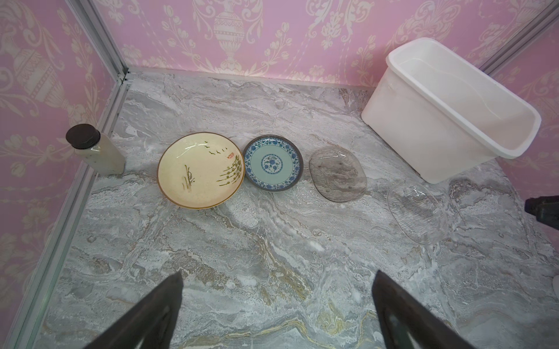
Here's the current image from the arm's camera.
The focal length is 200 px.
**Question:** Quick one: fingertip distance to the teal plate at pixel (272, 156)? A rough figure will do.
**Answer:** 16 inches

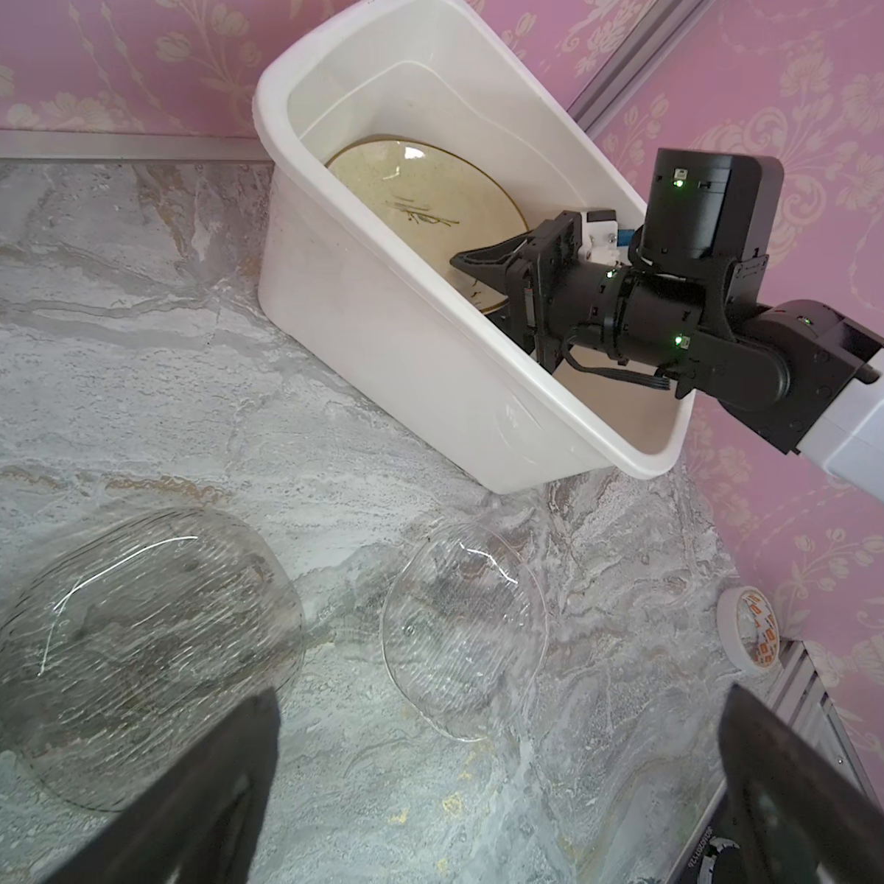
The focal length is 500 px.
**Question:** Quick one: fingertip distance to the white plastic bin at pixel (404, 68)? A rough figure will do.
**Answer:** 17 inches

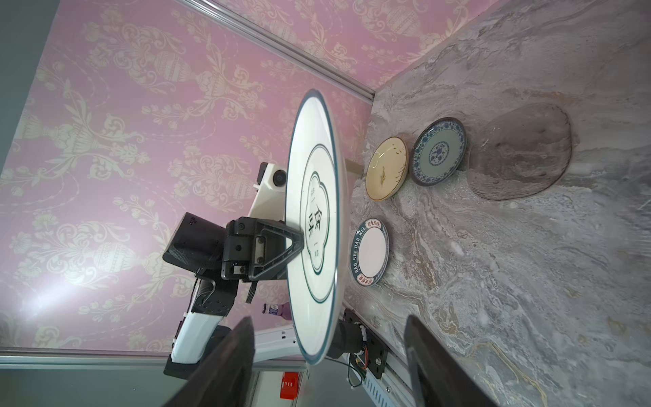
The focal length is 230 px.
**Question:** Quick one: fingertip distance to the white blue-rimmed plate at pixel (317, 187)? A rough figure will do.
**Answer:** 5 inches

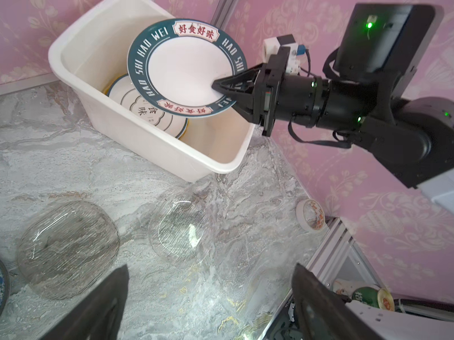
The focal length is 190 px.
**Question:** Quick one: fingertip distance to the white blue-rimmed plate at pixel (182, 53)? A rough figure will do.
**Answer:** 12 inches

